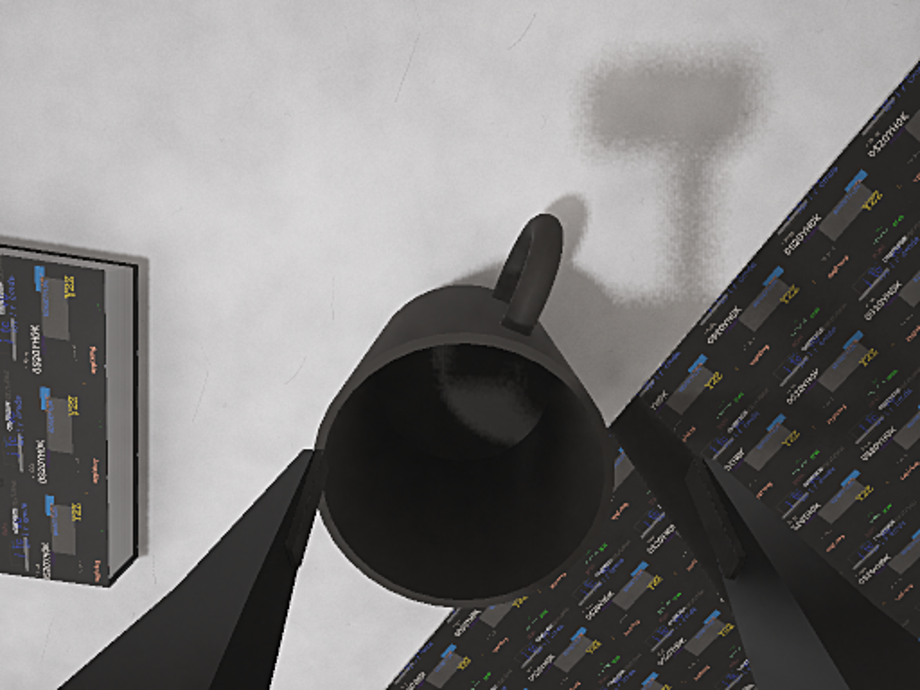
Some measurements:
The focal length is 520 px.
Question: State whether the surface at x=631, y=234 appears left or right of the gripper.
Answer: Right

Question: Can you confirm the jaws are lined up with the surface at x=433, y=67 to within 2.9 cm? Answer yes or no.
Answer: No

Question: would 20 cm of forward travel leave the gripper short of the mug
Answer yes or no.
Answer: No

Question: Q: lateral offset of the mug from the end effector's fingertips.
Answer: 0.9 cm left

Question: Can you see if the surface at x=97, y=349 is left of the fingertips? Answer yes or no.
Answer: Yes

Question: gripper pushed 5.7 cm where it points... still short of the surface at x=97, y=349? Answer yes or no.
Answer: Yes

